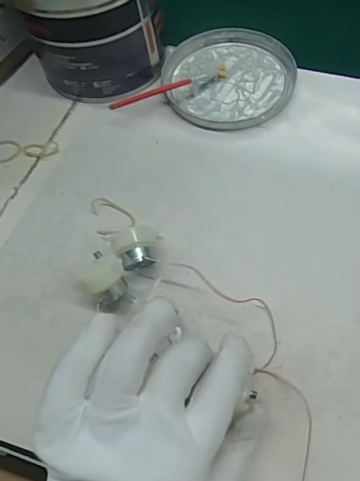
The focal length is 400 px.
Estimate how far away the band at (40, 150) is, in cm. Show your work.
Endpoints: (23, 153), (59, 147)
True size ≈ 3.3 cm
Apparent size = √((59 - 23)² + (153 - 147)²) = 36 px
Depth = focal length · true size / apparent size = 400 · 3.3 / 36 = 36.7 cm
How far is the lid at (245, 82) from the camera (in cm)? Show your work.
Endpoints: (160, 79), (297, 79)
True size ≈ 13.8 cm
Apparent size = 297 - 160 = 137 px
Depth = focal length · true size / apparent size = 400 · 13.8 / 137 = 40.3 cm
